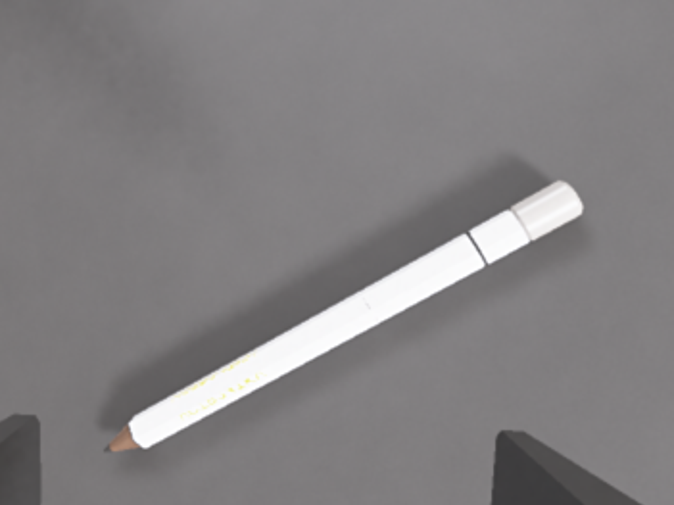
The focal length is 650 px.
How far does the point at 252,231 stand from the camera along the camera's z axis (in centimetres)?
19.6

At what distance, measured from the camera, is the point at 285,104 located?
20.5 cm

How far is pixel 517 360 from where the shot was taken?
0.17 metres

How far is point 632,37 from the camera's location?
0.583 ft

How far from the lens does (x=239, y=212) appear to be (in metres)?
0.20

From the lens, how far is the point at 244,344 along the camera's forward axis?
0.19m

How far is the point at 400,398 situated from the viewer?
17.1cm

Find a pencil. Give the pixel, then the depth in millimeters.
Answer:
(354,313), 171 millimeters

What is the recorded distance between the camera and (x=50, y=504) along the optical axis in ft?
0.63
